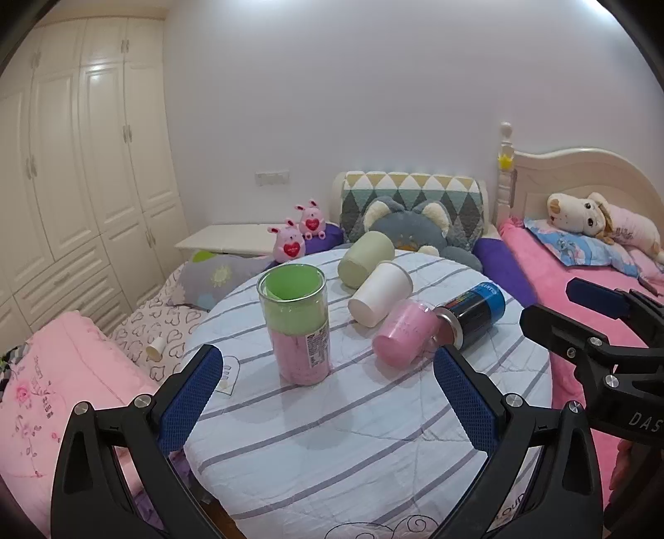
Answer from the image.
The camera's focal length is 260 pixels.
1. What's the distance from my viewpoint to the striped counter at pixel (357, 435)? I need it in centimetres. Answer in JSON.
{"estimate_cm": 22.3}
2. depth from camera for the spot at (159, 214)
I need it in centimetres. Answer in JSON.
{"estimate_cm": 168.3}
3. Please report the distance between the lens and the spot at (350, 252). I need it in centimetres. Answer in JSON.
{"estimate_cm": 46.2}
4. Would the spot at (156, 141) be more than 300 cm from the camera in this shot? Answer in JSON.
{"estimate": false}
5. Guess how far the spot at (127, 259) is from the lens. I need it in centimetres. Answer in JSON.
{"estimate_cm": 145.0}
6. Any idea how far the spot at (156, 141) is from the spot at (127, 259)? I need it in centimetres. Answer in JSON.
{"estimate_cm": 94.2}
